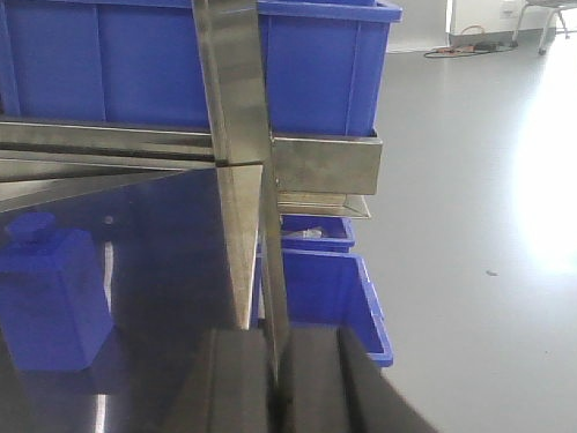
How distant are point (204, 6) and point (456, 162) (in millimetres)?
2335

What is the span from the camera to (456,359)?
1494 mm

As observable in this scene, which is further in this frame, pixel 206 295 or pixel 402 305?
pixel 402 305

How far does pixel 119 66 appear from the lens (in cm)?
64.9

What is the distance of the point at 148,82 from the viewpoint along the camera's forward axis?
65.6 centimetres

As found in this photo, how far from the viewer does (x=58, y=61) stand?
2.122ft

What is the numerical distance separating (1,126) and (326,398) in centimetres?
65.1

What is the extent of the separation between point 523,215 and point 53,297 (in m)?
2.137

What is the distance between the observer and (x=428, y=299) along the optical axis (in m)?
1.746

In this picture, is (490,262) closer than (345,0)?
No

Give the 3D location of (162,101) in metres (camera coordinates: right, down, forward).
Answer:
(-0.146, -0.134, 0.663)

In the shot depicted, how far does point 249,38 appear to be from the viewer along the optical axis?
22.74 inches

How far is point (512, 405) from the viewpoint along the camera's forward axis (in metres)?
1.337

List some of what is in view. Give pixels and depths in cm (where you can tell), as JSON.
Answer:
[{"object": "chair", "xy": [549, 1]}, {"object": "floor", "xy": [508, 299], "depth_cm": 171.9}]

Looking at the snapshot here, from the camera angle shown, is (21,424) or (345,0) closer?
(21,424)

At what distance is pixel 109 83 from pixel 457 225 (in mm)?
1732

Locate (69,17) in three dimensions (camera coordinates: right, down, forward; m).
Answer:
(-0.239, -0.217, 0.627)

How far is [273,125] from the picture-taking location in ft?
2.260
